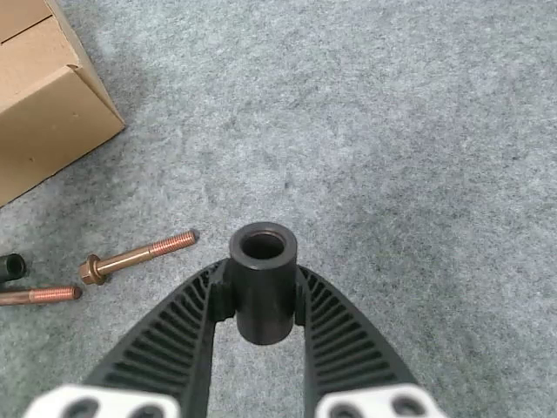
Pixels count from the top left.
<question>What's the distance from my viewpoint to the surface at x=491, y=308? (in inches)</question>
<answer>roughly 8.6 inches</answer>
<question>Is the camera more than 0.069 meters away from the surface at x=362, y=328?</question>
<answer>yes</answer>
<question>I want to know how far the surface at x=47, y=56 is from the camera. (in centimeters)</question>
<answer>roughly 36.2 centimeters</answer>
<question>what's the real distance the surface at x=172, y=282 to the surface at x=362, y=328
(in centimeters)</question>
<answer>roughly 18.5 centimeters</answer>
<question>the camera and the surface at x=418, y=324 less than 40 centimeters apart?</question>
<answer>yes</answer>
